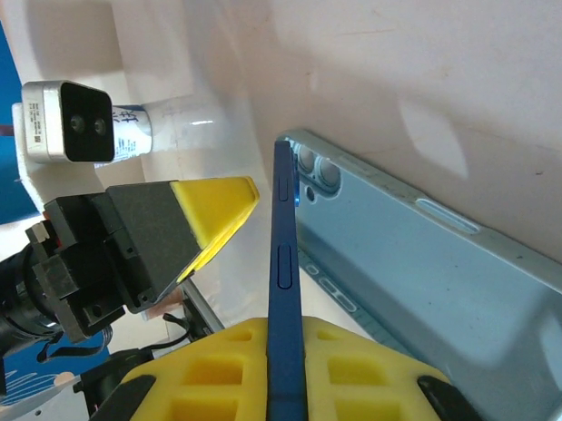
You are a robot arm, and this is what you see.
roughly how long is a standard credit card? A standard credit card is about 8.6 cm long.
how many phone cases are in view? Just one
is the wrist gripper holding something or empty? It's holding a thin dark blue phone, seen edge-on between its yellow fingers.
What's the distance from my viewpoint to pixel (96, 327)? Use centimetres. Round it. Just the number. 17
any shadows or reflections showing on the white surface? Yes, there are soft shadows and a few bright reflected patches on it.
